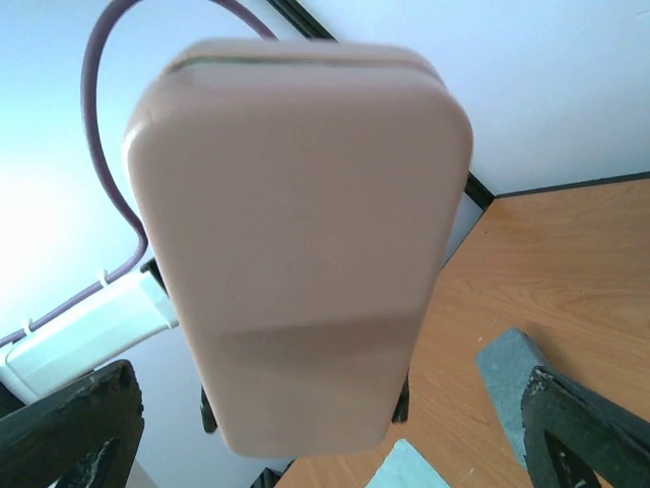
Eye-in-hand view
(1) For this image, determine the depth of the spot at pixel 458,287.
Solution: 69.4 centimetres
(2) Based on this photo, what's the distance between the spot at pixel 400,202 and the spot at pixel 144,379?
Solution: 78.1 centimetres
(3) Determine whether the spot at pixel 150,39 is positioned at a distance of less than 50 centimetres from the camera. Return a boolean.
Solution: false
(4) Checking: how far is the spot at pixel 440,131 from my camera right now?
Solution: 7.6 centimetres
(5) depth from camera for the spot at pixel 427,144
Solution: 7.8 centimetres
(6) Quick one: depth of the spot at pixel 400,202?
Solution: 8.6 centimetres
